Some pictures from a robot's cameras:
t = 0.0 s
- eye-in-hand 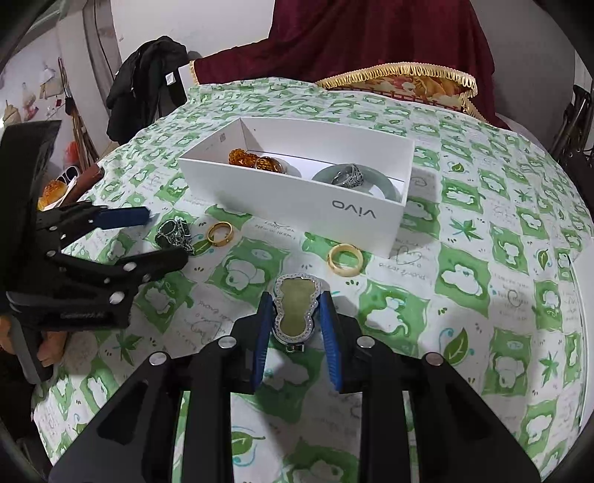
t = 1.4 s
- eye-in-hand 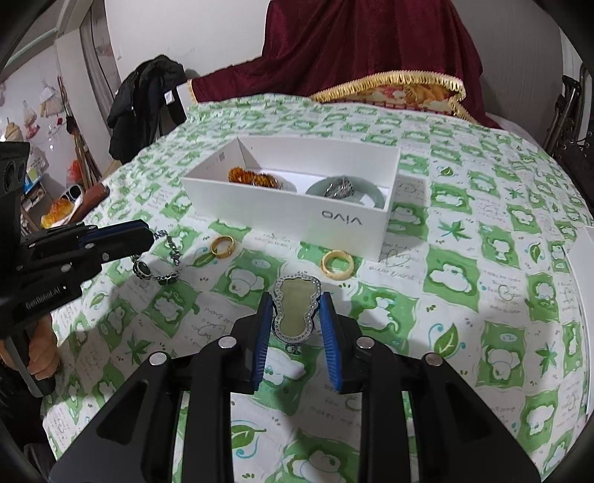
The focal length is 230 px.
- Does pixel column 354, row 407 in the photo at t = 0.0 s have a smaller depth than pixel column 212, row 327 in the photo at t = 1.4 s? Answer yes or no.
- Yes
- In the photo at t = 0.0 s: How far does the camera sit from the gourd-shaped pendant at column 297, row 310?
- Roughly 11.9 cm
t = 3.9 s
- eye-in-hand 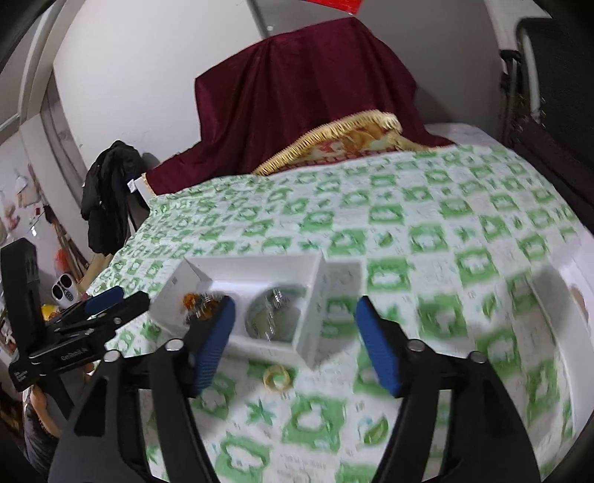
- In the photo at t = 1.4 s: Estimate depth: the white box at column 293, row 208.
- Roughly 15.2 cm
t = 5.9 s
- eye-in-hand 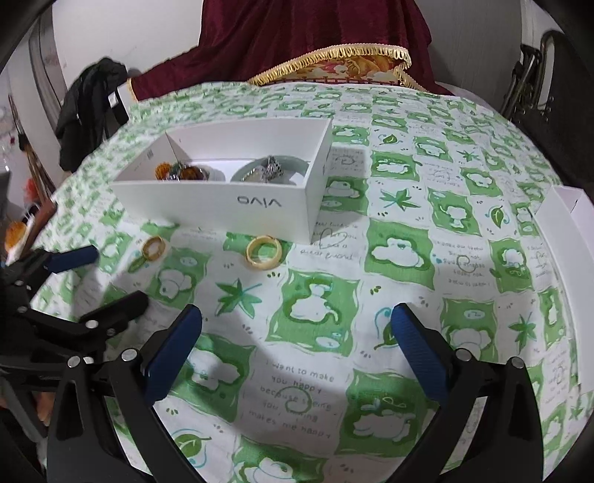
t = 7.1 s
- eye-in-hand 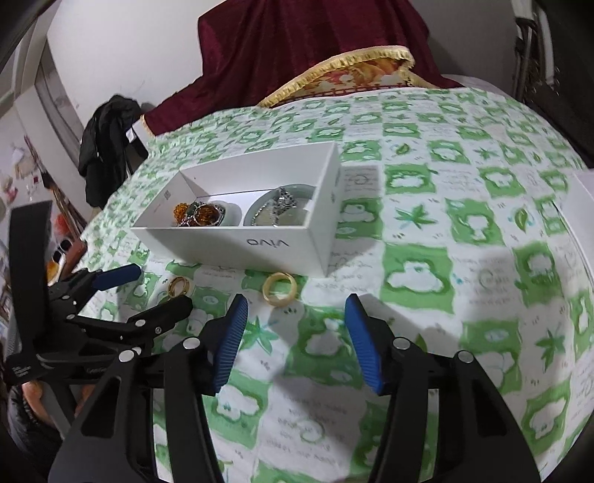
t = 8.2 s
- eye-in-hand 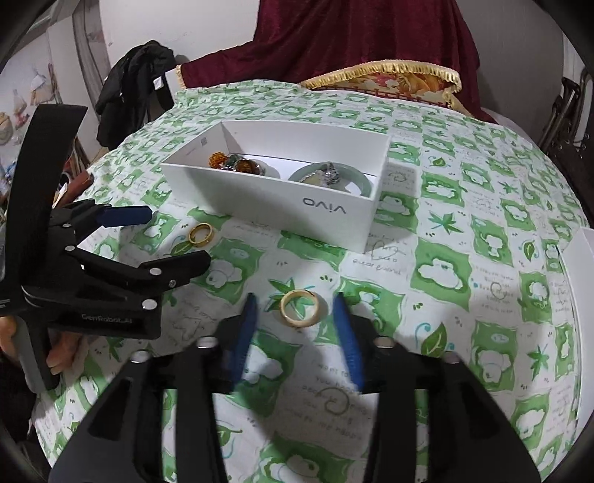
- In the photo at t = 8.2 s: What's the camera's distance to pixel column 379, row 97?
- Roughly 36.1 cm
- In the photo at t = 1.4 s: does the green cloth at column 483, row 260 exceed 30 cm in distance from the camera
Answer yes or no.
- No
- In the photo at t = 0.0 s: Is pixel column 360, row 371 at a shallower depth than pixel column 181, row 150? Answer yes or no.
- Yes
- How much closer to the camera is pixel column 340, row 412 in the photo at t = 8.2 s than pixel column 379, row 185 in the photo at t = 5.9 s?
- 8.4 cm
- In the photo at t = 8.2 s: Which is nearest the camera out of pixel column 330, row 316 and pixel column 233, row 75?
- Pixel column 330, row 316
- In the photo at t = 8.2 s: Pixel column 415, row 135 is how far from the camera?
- Roughly 24.4 cm
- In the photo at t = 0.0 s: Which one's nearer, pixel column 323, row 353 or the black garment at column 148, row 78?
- Pixel column 323, row 353
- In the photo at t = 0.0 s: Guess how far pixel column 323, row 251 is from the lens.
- Roughly 14.9 cm
